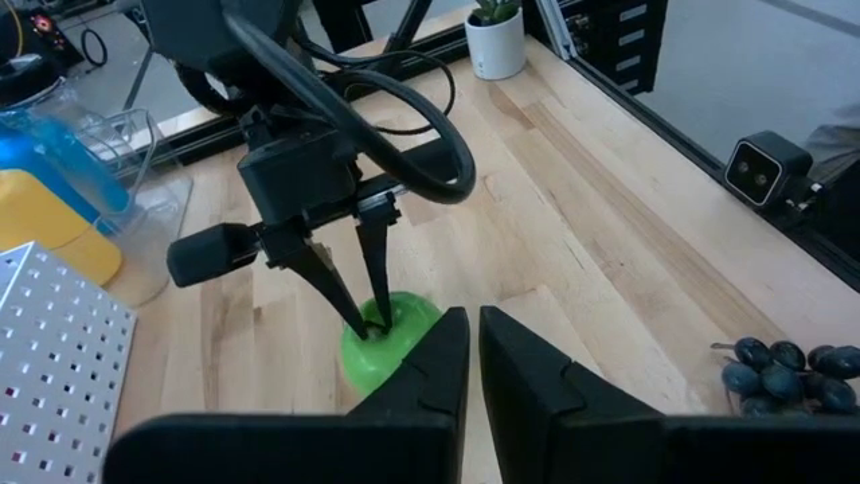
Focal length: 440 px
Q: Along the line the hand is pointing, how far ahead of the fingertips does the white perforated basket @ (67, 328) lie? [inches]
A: 8.7 in along the approach axis.
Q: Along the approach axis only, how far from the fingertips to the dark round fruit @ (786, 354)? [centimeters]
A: Still 12.7 cm.
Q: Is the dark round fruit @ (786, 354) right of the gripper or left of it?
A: right
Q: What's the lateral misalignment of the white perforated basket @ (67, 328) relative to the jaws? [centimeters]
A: Close to 32.2 cm to the left.
